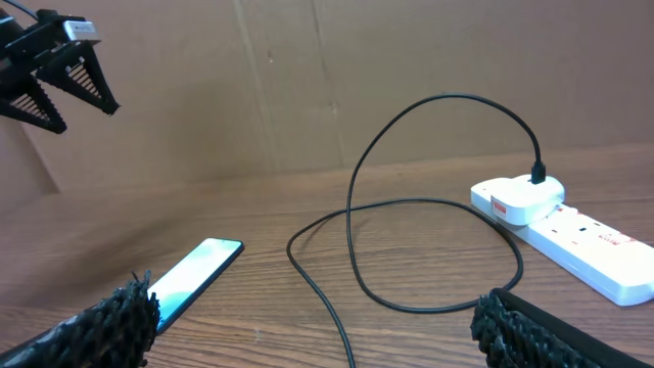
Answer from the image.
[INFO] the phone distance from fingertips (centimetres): 37.7
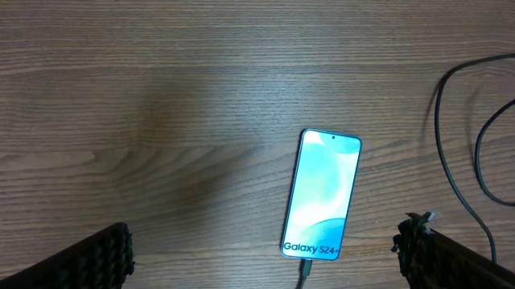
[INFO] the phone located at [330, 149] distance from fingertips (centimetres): 23.3
